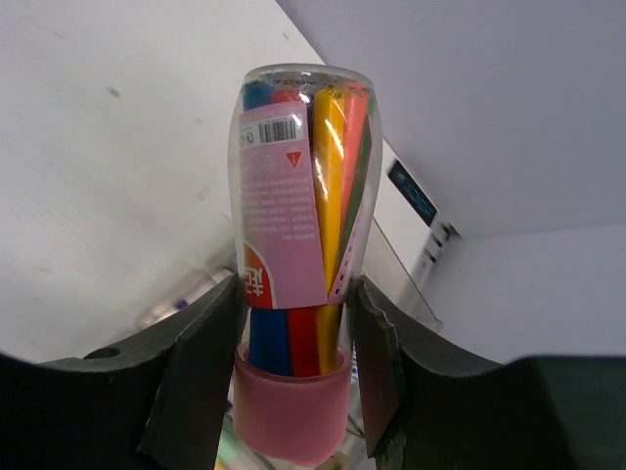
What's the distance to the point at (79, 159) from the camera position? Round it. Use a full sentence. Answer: The z-distance from the camera to the point at (79, 159) is 31 cm.
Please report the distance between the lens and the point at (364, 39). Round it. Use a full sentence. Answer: The image puts the point at (364, 39) at a depth of 42 cm.
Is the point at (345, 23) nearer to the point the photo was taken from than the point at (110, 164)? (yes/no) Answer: no
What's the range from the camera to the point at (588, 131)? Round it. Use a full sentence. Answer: The distance between the camera and the point at (588, 131) comes out to 38 cm.
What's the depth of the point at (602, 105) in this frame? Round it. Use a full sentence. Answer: The image puts the point at (602, 105) at a depth of 35 cm.
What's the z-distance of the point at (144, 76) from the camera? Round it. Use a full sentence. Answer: The camera sees the point at (144, 76) at a depth of 34 cm.
